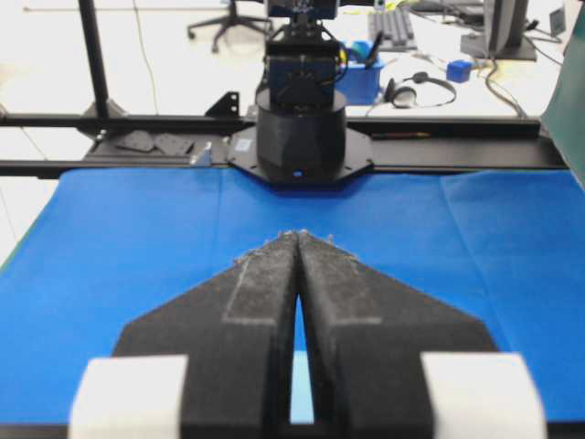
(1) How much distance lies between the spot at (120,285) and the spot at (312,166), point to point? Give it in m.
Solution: Roughly 0.269 m.
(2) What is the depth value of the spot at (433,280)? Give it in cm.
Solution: Depth: 58.6 cm.
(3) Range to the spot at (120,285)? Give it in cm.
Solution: That's 58.0 cm.
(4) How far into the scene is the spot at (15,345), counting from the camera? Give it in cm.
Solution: 51.2 cm, roughly.
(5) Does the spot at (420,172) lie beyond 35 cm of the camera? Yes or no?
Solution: yes
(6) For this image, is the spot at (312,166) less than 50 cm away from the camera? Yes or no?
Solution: no
